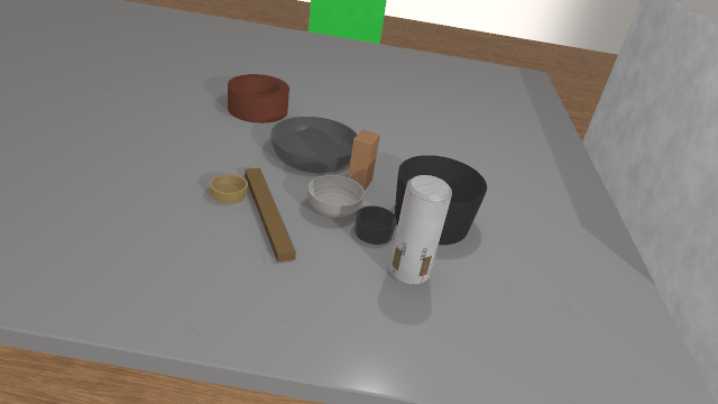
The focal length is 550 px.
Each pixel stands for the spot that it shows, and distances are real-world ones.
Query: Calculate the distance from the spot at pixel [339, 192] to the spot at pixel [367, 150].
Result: ~7.5 centimetres
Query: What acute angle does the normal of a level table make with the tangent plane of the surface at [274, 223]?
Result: ~89 deg
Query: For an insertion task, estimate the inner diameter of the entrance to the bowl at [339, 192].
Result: ~7.6 centimetres
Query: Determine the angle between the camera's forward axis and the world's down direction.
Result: ~56 deg
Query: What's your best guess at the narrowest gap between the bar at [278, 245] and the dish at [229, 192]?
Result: ~0.5 centimetres
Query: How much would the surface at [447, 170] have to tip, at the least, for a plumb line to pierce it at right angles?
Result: ~85 deg
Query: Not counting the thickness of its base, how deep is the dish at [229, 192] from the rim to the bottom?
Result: ~1.4 centimetres
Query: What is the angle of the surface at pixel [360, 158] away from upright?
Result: ~0 deg
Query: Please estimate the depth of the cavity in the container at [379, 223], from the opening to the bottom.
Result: ~1.9 centimetres
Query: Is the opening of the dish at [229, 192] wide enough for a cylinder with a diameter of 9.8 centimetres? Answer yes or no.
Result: no
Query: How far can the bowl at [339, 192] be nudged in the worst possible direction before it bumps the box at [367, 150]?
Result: ~2.9 centimetres
